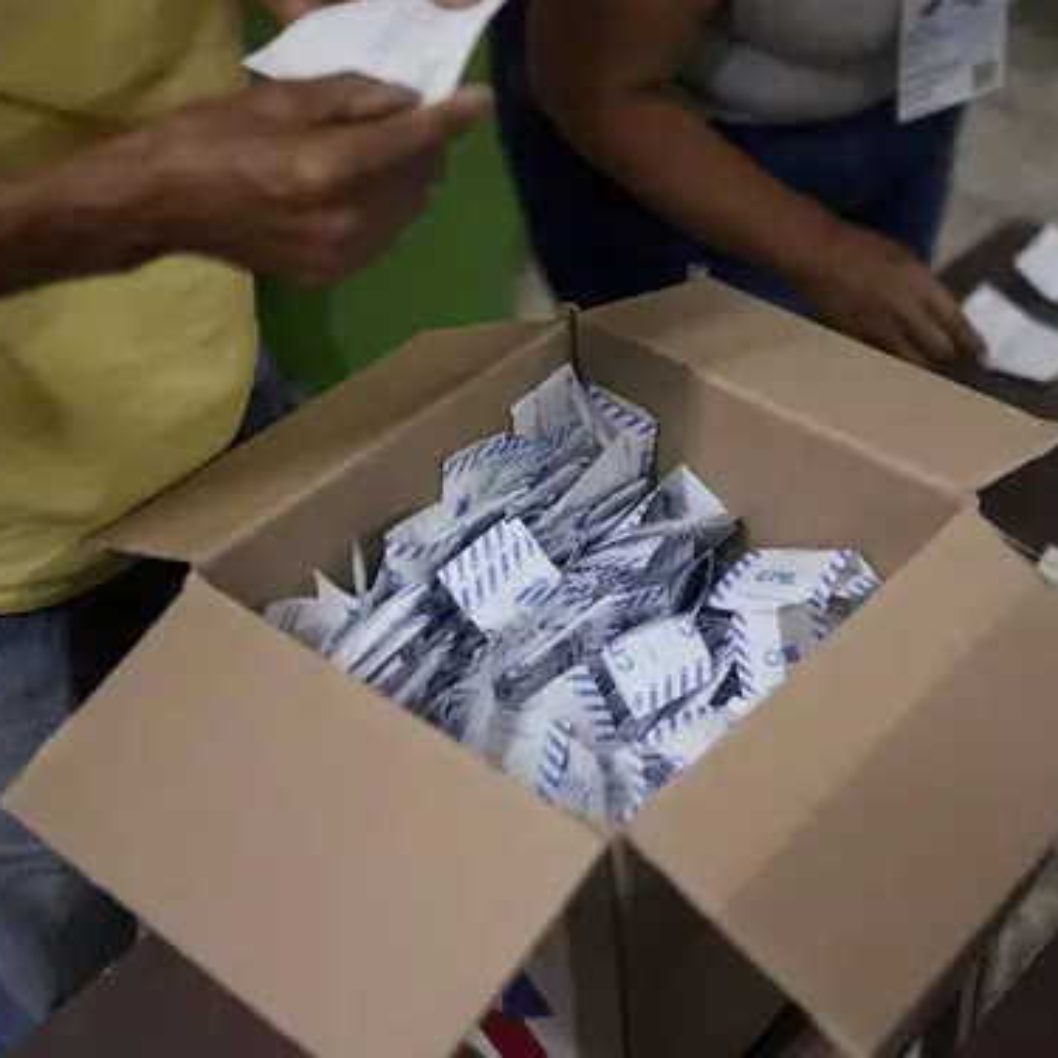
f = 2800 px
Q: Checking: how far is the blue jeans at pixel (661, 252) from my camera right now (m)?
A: approximately 2.19 m
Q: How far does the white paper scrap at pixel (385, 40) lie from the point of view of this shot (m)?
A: approximately 1.54 m
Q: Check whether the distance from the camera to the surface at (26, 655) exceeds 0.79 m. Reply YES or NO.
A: YES
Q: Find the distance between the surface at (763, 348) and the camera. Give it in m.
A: approximately 1.70 m
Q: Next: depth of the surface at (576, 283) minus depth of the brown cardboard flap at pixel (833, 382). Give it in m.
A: approximately 0.61 m
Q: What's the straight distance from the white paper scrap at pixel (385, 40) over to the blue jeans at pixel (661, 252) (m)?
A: approximately 0.67 m
